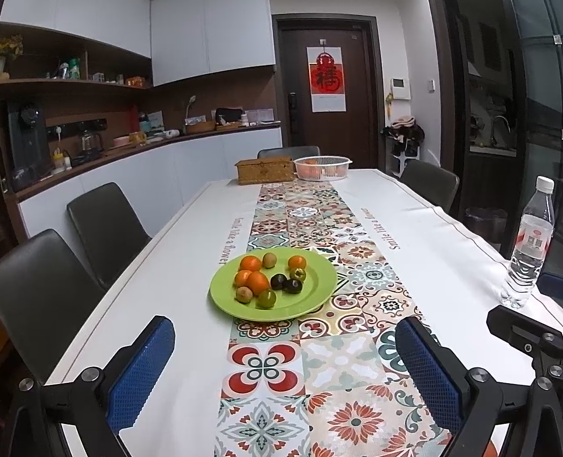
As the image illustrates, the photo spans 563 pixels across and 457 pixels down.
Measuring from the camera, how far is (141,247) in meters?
1.180

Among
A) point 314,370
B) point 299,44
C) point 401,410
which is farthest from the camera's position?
point 299,44

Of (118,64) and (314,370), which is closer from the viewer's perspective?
(314,370)

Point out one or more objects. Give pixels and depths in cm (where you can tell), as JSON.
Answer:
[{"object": "green plate", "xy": [314, 295], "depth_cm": 42.0}, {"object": "clear water bottle", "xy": [529, 247]}, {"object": "wicker box", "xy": [264, 170], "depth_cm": 120.0}]

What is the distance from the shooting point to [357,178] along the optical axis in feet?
3.910

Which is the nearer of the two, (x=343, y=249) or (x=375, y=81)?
(x=343, y=249)

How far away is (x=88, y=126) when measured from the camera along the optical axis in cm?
141.1

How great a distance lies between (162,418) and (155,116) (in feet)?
8.389

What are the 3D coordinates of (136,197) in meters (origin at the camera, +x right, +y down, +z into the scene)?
(-0.863, -0.195, 1.436)

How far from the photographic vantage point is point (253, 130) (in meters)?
2.049

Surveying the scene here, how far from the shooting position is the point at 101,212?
995 millimetres

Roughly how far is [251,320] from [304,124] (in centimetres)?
241.2

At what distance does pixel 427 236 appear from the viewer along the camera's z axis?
602 millimetres

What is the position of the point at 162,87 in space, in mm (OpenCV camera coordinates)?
(-1022, -1225, 1920)

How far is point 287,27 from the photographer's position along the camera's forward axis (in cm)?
205.4

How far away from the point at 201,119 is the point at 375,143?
1.681 m

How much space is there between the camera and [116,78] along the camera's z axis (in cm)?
164.0

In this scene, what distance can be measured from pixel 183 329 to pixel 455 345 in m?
0.408
